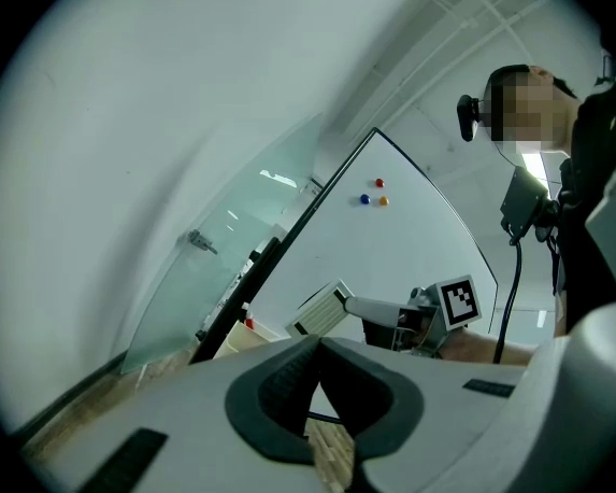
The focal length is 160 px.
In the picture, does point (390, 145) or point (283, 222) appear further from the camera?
point (283, 222)

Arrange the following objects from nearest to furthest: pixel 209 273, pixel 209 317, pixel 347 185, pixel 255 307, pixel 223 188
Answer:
pixel 255 307 → pixel 347 185 → pixel 223 188 → pixel 209 273 → pixel 209 317

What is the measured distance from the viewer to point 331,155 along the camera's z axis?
218.0cm

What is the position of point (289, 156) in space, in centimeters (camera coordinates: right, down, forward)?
(-16.4, -77.7, 131.3)

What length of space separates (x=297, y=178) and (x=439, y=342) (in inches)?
74.06

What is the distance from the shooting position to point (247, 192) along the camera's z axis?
1.082 m

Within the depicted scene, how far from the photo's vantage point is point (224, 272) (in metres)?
1.408

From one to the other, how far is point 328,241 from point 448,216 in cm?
55.9

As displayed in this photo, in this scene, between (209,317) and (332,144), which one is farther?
(332,144)

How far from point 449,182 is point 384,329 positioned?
3.008m

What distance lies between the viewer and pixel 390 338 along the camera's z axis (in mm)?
199

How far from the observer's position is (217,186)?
30.18 inches

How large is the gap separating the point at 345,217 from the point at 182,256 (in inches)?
34.73

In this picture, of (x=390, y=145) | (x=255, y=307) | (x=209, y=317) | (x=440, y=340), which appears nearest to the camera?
(x=440, y=340)

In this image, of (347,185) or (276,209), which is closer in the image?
(347,185)

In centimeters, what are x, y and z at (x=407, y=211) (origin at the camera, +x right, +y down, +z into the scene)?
(31.9, -11.6, 46.3)

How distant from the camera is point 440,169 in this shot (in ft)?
6.328

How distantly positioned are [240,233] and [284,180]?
0.654 m

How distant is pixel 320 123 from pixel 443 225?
145.5cm

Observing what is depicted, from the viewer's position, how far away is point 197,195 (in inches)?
26.16

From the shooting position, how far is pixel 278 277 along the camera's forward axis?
33.4 centimetres

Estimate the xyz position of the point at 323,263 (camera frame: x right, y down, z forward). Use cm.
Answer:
(3.4, 3.8, 36.2)

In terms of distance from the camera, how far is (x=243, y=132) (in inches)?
25.99
